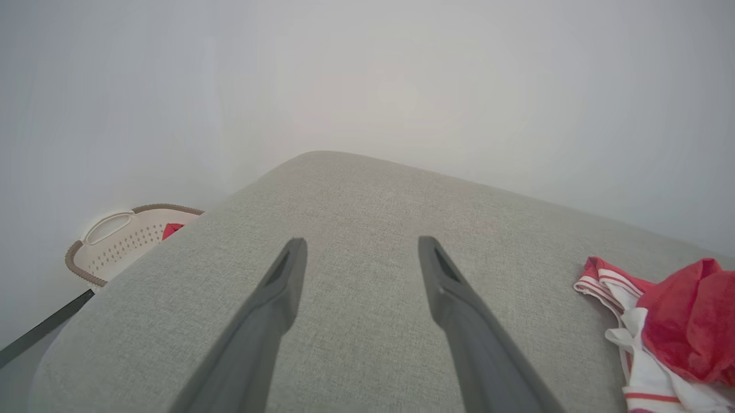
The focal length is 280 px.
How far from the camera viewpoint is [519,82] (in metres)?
0.549

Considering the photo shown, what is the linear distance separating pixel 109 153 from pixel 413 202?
0.601m

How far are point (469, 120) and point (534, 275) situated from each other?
0.417 m

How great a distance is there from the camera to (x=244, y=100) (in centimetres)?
74.3

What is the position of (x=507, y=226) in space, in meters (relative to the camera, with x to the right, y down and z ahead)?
(0.179, 0.033, 0.347)

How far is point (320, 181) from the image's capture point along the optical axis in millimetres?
413

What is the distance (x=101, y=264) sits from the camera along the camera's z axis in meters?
0.567

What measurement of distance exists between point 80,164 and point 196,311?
1.631 ft

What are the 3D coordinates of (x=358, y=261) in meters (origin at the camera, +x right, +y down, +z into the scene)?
(-0.006, 0.061, 0.278)

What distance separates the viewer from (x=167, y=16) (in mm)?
557

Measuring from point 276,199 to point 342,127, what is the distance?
15.24 inches

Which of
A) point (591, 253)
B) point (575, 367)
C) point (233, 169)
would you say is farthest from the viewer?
point (233, 169)

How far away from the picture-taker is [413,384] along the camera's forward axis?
0.196m

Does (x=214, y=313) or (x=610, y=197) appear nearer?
(x=214, y=313)

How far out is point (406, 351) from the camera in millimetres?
213

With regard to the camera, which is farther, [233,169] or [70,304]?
[233,169]

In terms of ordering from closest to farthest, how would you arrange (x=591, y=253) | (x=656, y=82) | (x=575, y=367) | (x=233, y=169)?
(x=575, y=367) < (x=591, y=253) < (x=656, y=82) < (x=233, y=169)

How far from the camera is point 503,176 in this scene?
648 mm

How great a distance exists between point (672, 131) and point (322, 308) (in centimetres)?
73.1

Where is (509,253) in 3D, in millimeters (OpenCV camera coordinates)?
(158, 58, 304)

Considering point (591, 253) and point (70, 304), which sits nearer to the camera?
point (591, 253)

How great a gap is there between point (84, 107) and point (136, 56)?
138 mm

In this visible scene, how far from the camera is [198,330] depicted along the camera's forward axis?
0.695ft
